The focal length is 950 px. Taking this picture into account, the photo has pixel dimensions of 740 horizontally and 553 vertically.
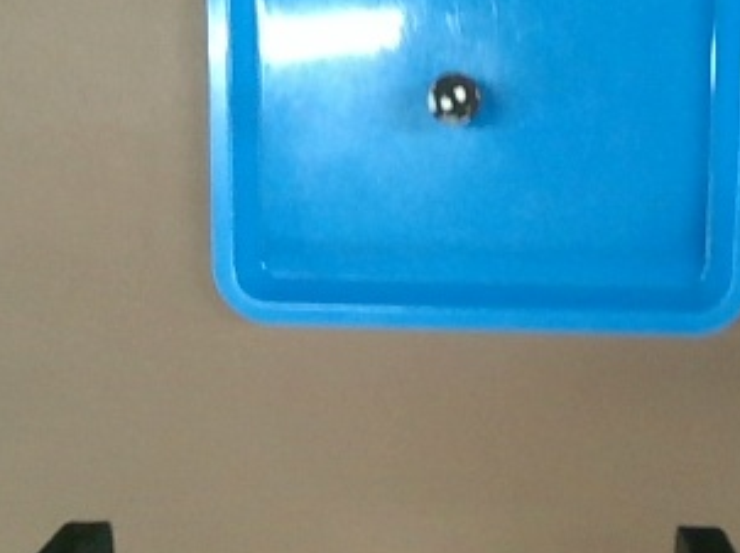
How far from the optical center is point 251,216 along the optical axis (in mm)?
614

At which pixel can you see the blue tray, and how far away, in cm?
(447, 211), 60.5 cm

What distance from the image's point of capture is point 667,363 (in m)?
0.60

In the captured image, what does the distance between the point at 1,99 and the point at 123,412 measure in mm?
222

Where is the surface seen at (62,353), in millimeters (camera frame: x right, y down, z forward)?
(-205, 51, 660)

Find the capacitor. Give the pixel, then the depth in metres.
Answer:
[452, 96], 0.541 metres

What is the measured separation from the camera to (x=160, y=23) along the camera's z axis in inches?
24.00

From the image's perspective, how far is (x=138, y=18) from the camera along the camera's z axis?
0.61 m

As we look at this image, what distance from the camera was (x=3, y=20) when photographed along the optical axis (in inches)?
24.55

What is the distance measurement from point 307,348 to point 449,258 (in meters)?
0.11

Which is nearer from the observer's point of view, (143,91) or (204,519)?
(143,91)

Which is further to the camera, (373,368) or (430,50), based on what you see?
(373,368)

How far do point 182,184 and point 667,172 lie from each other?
0.31 meters

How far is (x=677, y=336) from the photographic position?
0.60 metres

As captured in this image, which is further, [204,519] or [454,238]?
[204,519]

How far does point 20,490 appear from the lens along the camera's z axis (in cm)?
68.4

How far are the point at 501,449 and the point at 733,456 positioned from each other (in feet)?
0.50

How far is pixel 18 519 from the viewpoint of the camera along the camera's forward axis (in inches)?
27.10

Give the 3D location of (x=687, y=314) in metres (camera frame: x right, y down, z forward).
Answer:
(0.194, 0.023, 0.570)
